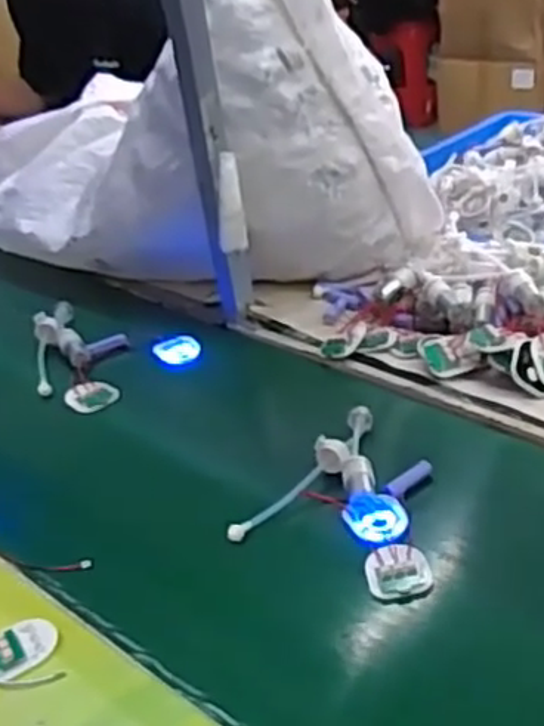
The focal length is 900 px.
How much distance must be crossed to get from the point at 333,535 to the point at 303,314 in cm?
38.5

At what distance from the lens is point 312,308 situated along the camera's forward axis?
1130 mm

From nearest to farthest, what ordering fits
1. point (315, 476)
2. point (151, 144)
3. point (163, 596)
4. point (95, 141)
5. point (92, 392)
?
point (163, 596) < point (315, 476) < point (92, 392) < point (151, 144) < point (95, 141)

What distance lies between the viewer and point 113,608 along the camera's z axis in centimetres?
71.8

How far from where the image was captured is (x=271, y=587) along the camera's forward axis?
0.756 m

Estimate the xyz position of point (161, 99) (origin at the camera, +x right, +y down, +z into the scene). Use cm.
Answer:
(-12.6, -30.3, 113.6)

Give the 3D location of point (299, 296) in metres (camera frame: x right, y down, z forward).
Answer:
(0.036, -0.081, 1.160)

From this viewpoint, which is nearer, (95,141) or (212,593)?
(212,593)

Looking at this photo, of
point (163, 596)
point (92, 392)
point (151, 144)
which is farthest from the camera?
point (151, 144)

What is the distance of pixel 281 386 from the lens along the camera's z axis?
121.4 centimetres

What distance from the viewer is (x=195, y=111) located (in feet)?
3.346

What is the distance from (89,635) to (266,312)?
1.786 feet

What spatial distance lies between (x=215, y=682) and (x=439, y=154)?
1174mm

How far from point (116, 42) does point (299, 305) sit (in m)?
1.112

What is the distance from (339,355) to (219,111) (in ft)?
0.951

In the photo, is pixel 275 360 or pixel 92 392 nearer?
pixel 92 392

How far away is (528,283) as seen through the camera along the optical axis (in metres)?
0.962

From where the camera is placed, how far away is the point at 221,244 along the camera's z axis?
3.587 ft

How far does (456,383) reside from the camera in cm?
92.6

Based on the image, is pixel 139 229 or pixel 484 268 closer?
pixel 484 268

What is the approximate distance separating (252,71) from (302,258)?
0.220 metres

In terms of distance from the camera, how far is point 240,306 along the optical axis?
1122mm

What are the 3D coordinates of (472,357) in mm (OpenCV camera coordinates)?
(209, -6, 934)
